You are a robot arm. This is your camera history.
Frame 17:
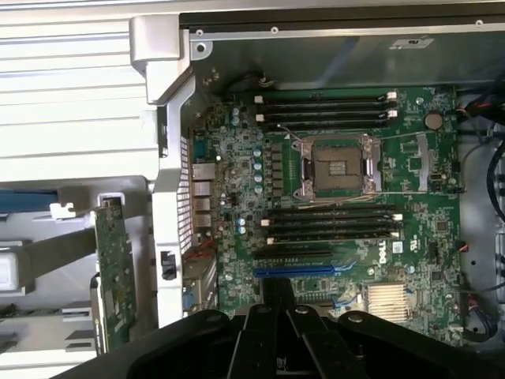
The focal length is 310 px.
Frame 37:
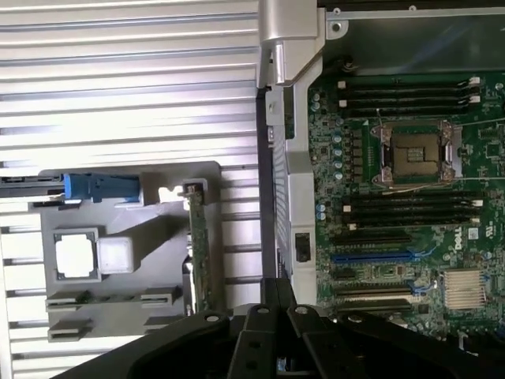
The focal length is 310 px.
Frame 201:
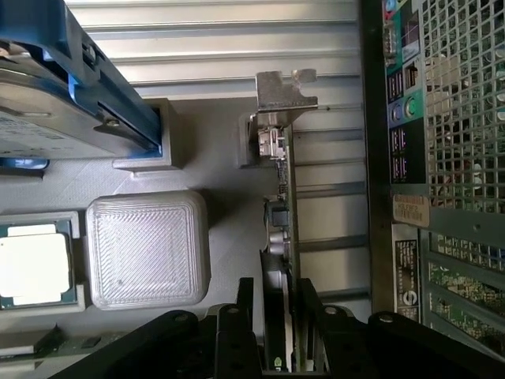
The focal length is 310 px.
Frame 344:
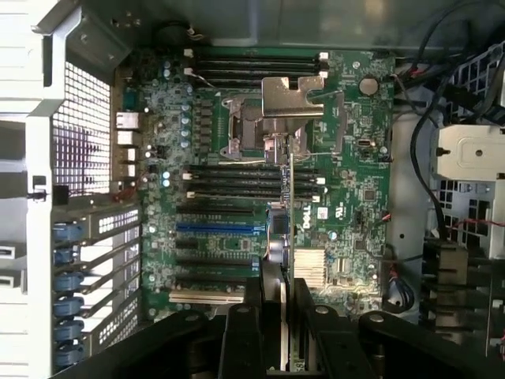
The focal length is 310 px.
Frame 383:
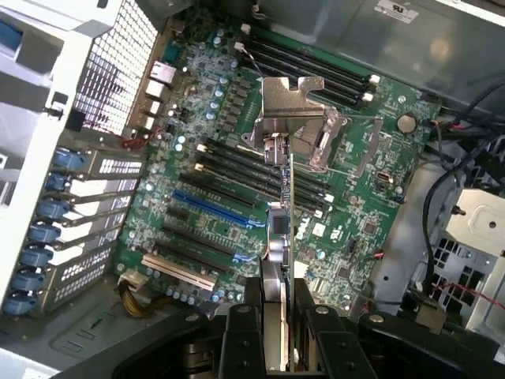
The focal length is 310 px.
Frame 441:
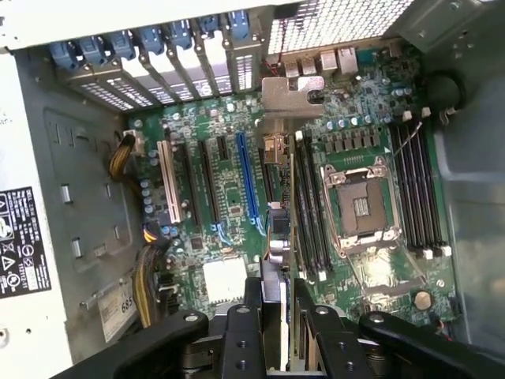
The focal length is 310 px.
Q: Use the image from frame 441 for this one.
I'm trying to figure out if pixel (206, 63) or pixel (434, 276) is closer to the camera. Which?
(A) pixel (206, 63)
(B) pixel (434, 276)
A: A
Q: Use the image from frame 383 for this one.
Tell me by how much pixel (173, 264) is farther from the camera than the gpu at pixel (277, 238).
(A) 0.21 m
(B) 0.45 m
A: A
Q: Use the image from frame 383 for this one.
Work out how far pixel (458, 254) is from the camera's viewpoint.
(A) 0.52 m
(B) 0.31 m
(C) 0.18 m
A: B
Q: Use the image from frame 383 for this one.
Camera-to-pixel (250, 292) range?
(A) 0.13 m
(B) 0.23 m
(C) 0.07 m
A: A
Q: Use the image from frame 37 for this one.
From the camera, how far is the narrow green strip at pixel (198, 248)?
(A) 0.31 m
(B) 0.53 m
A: A
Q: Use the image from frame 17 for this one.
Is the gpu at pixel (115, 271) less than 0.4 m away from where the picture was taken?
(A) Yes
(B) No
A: A
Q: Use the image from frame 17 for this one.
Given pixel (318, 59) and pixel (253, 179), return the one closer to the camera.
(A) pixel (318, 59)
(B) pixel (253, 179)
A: A
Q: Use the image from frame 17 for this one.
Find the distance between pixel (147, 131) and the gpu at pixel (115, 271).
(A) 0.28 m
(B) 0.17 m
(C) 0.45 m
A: B
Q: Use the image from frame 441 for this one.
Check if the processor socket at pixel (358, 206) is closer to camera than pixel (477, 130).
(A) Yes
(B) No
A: B
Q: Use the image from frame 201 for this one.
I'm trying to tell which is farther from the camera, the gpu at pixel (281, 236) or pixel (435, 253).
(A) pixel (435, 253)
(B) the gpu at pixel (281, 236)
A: A
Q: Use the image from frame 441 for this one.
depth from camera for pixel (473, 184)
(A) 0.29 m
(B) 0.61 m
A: A
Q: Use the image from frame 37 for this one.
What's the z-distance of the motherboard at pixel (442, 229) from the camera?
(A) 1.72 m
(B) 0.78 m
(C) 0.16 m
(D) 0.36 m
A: D
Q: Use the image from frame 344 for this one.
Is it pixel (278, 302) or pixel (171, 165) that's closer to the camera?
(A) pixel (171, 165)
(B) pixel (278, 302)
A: B
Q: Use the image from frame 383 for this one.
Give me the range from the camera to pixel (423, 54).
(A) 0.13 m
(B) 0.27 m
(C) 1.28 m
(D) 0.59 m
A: B
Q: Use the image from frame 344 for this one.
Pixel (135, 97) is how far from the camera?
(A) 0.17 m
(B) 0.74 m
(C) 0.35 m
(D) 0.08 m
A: C
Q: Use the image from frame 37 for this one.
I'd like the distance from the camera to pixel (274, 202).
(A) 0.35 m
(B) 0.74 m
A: A
